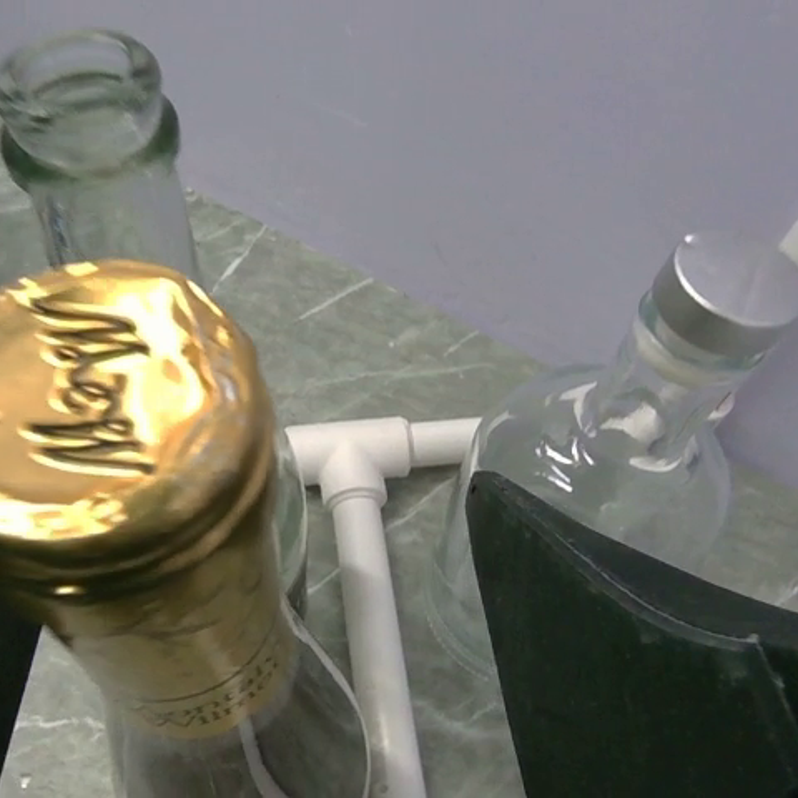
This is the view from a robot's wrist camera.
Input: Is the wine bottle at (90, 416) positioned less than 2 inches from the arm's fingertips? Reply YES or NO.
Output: NO
